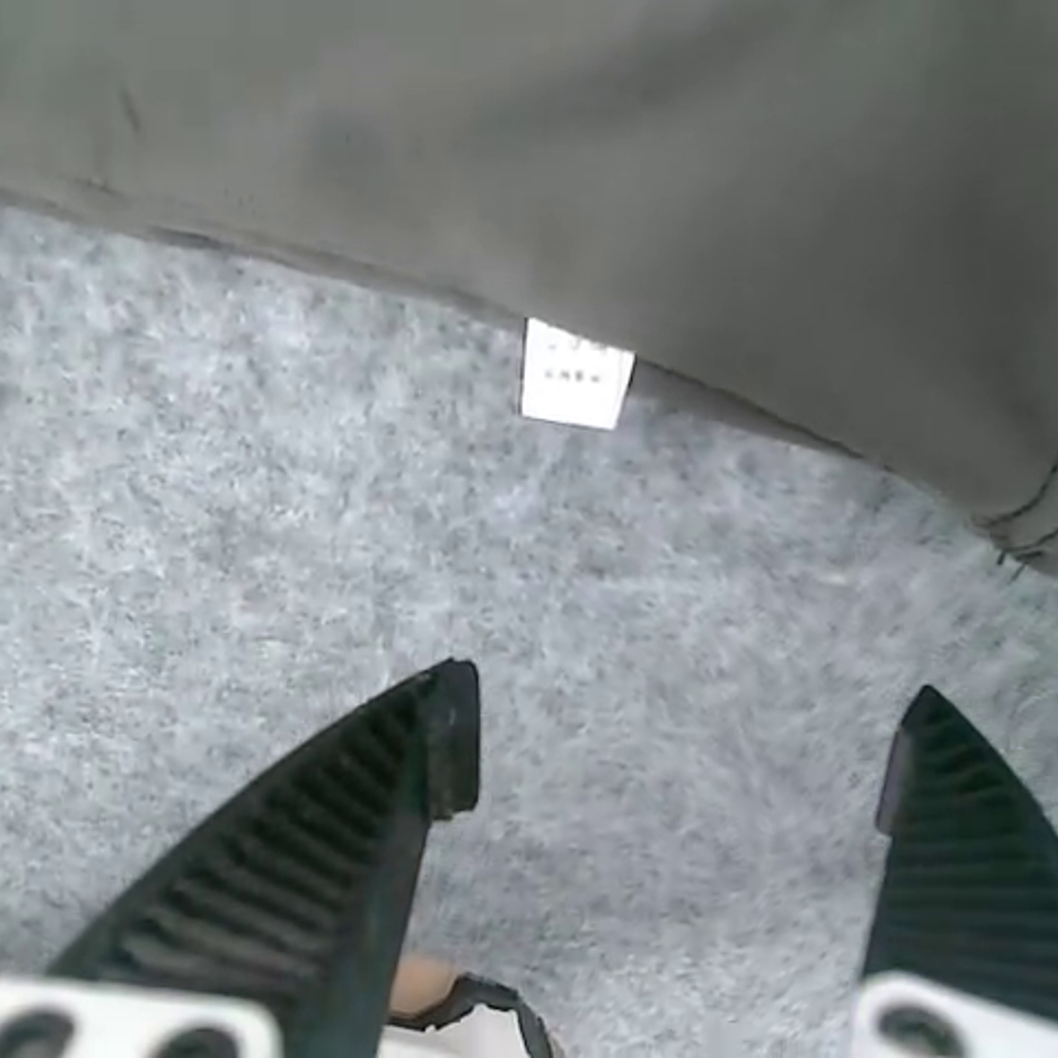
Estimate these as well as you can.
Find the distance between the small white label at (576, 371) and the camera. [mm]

Roughly 149 millimeters.

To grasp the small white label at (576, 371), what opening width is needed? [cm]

Roughly 1.6 centimeters.

